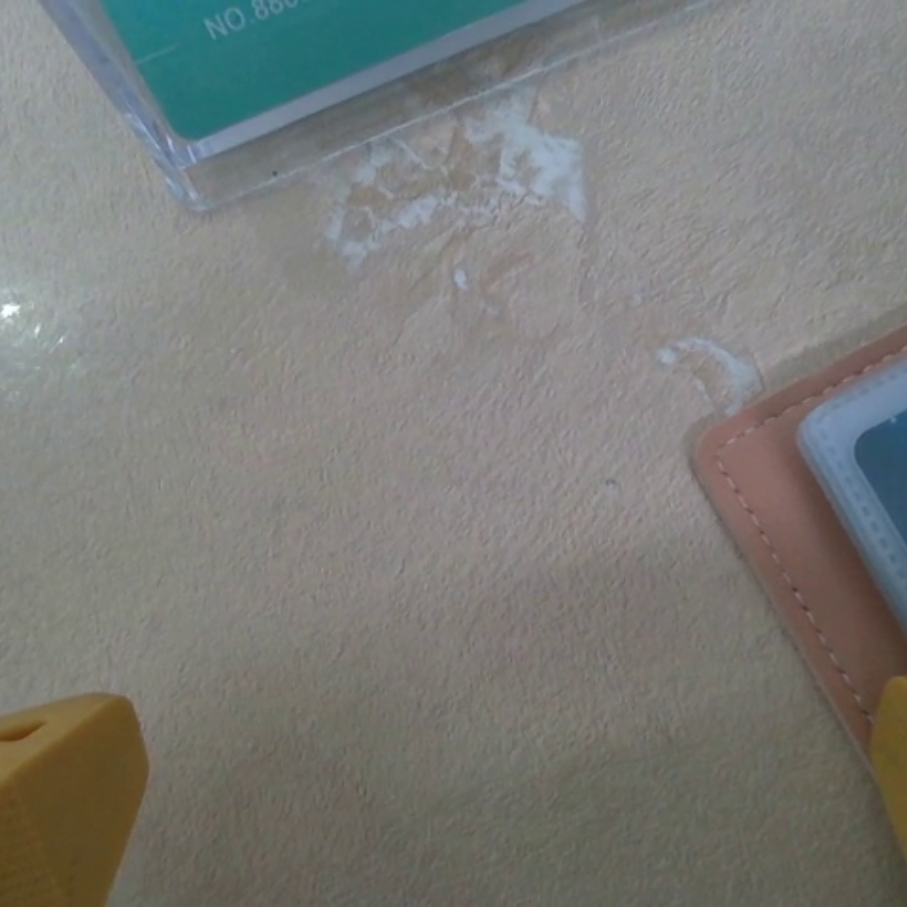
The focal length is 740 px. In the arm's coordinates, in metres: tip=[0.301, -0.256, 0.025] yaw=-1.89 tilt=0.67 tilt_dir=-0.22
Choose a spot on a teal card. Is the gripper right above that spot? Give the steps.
Teal card: pixel (312, 55)
Where the gripper would land: (504, 708)
Error right in the image: about -0.028 m
Error up in the image: about 0.094 m
Image right, in the arm's axes = (cos(yaw), sin(yaw)) = (cos(-1.89), sin(-1.89)) = (-0.314, -0.949)
Image up, in the arm's axes = (-sin(yaw), cos(yaw)) = (0.949, -0.314)
Move = error right * image right + error up * image up = -0.028 * (-0.314, -0.949) + 0.094 * (0.949, -0.314) = (0.098, -0.003) m
Goal = tip + move = (0.301, -0.256) + (0.098, -0.003) = (0.399, -0.259) m
Length of the move = sqrt(0.098^2 + (-0.003)^2) = 0.098 m
Lined up (within 0.02 m)? 0.098 >= 0.02, so no
